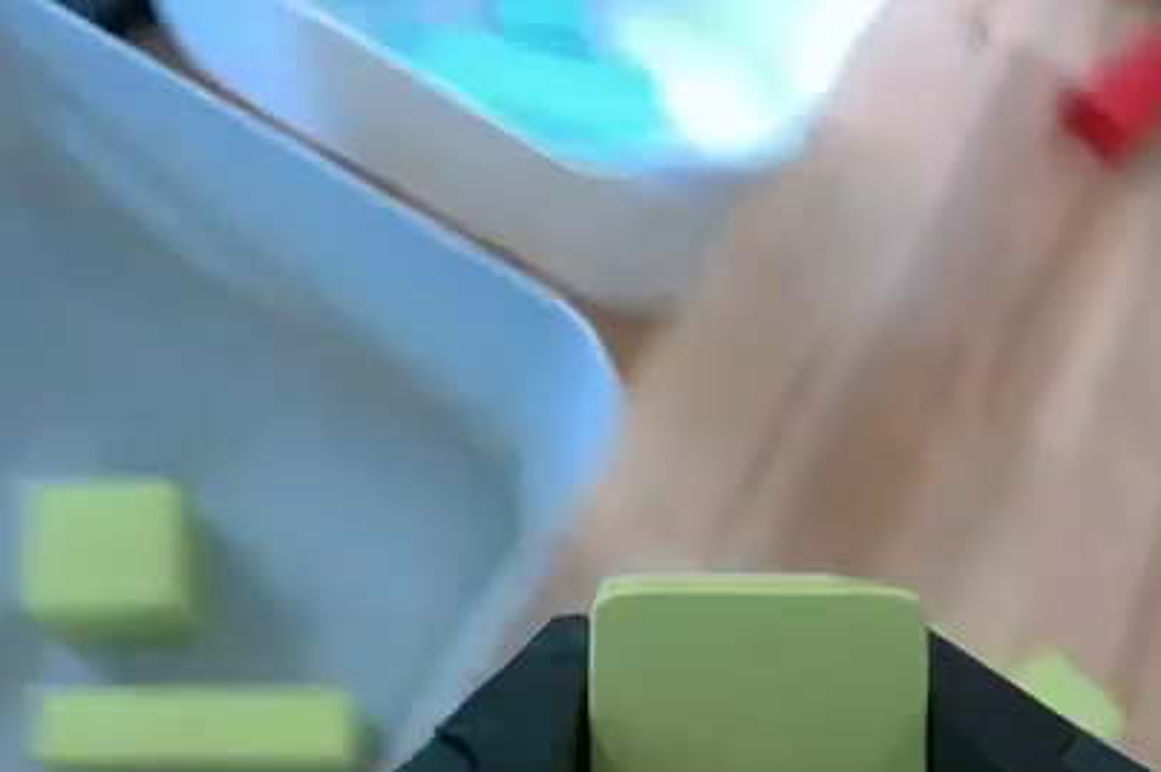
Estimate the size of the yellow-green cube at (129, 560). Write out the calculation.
True size ≈ 3.5 cm
Edges: (21, 560), (194, 560)
Size in pixels = 194 - 21 = 173 px
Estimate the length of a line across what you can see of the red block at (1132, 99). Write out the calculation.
True size ≈ 3.5 cm
Edges: (1099, 63), (1159, 129)
Size in pixels = √((1159 - 1099)² + (129 - 63)²) = 89 px
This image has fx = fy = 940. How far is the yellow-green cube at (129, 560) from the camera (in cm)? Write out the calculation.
Distance from the camera = focal length × true size / size in pixels = 940 × 3.5 / 173 = 19.0 cm
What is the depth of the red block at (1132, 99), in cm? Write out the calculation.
Distance from the camera = focal length × true size / size in pixels = 940 × 3.5 / 89 = 37.0 cm
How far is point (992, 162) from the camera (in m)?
0.351
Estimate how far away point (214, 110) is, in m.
0.203
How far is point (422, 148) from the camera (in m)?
0.285
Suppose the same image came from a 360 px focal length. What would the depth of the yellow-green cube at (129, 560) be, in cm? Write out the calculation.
Distance from the camera = focal length × true size / size in pixels = 360 × 3.5 / 173 = 7.3 cm
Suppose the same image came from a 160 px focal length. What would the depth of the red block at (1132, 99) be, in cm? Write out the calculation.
Distance from the camera = focal length × true size / size in pixels = 160 × 3.5 / 89 = 6.3 cm
